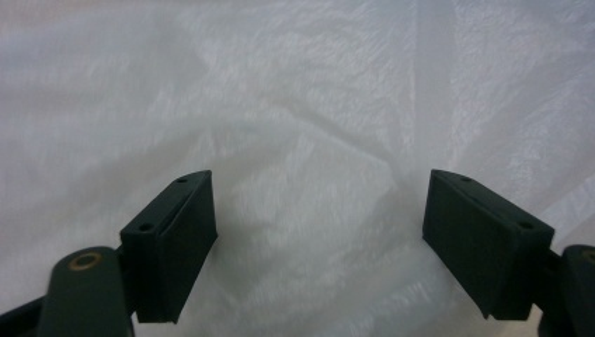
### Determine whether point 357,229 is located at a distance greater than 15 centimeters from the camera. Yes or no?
No

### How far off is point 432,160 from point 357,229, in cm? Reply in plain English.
roughly 4.6 centimeters

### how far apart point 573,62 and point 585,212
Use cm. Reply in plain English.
Somewhere around 8.0 centimeters.

